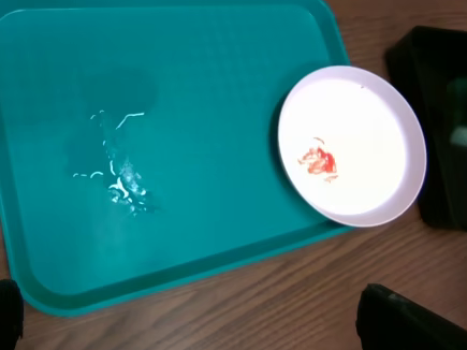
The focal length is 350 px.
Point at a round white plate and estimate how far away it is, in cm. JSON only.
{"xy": [347, 117], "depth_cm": 41.9}
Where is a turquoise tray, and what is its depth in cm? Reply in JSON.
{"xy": [137, 77], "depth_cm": 35.7}
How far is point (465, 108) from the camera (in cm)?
44.0
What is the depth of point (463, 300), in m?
0.434
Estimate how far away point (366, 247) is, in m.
0.405
